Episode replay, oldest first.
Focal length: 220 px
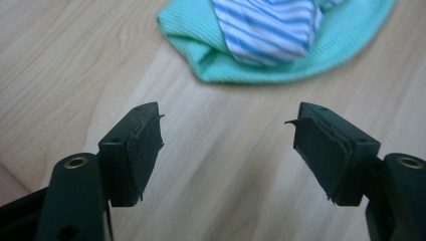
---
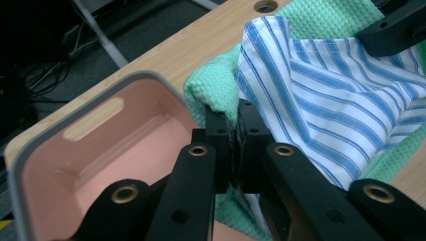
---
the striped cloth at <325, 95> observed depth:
108 mm
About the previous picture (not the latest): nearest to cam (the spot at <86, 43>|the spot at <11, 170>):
the spot at <11, 170>
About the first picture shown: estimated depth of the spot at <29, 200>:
60 mm
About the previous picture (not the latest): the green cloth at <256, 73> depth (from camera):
149 mm
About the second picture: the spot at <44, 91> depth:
1438 mm
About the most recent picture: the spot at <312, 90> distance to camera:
112 mm
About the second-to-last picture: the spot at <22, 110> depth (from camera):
156 mm
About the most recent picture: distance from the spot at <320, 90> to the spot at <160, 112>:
261 mm
